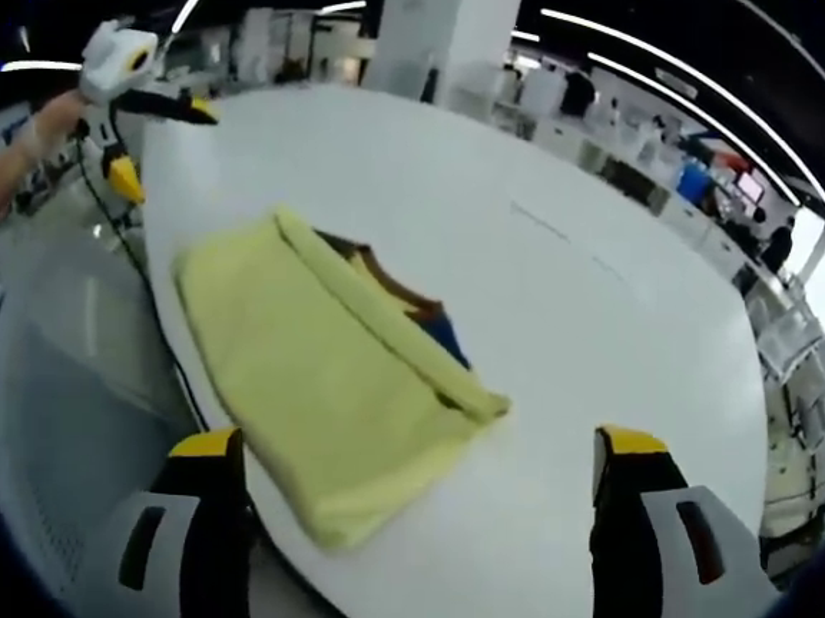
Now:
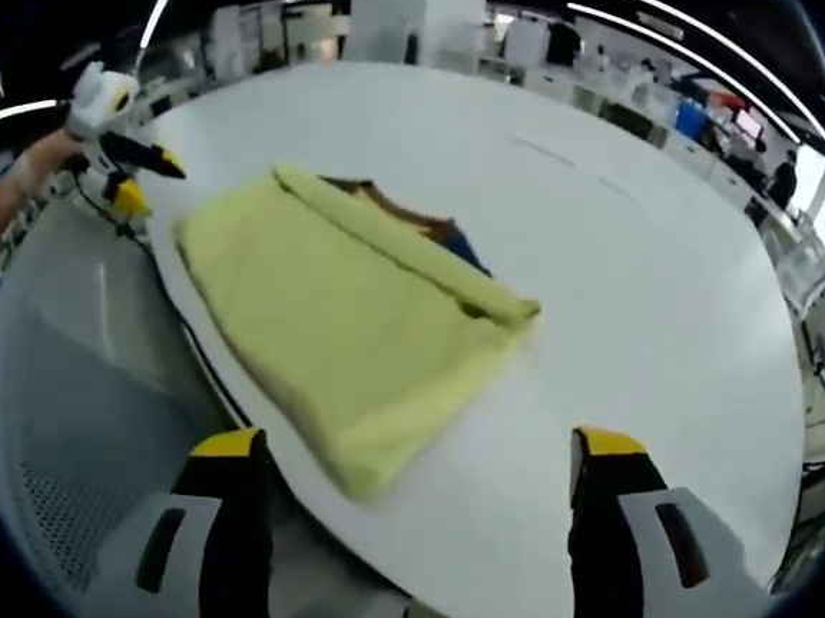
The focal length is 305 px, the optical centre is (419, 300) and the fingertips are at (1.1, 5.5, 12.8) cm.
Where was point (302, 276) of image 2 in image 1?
[293, 344]
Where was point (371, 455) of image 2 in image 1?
[342, 521]
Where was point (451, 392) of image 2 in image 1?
[418, 476]
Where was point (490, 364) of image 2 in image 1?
[456, 454]
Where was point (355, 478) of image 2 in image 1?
[327, 537]
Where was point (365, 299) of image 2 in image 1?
[349, 377]
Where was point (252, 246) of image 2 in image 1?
[249, 302]
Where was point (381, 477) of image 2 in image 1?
[349, 540]
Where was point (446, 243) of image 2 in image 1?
[430, 328]
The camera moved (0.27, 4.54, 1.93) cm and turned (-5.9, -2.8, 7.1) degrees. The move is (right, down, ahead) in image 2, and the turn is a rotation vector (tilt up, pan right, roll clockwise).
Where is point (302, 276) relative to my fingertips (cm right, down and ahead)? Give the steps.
In image 1: (293, 344)
Lens distortion: too large to triangulate
Depth by eye: about 24.0 cm
Right of the camera: about -9.7 cm
Down from the camera: about -2.0 cm
From the fingertips = (right, down, depth) - fingertips = (-9.7, -2.0, 24.0) - (1.1, 5.5, 12.8) = (-10.8, -7.5, 11.2) cm
Between the fingers? no
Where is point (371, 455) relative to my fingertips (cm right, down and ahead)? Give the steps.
In image 1: (342, 521)
Lens distortion: too large to triangulate
Depth by eye: about 15.1 cm
Right of the camera: about -2.6 cm
Down from the camera: about 8.6 cm
From the fingertips = (right, down, depth) - fingertips = (-2.6, 8.6, 15.1) - (1.1, 5.5, 12.8) = (-3.7, 3.1, 2.3) cm
Between the fingers? no
